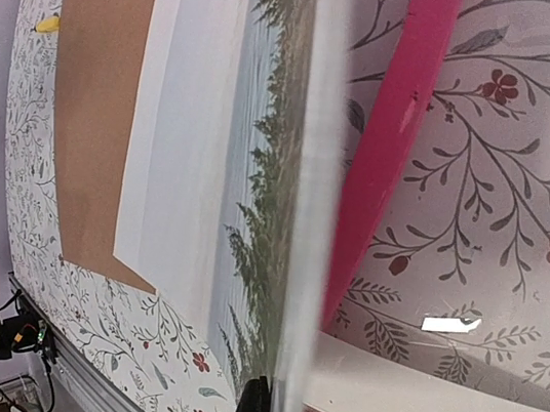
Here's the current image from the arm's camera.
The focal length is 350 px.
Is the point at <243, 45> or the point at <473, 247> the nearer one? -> the point at <473, 247>
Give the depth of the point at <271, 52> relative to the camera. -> 16 centimeters
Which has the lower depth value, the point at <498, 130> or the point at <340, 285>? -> the point at <498, 130>
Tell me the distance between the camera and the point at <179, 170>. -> 23 centimeters
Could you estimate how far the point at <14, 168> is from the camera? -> 53 centimeters
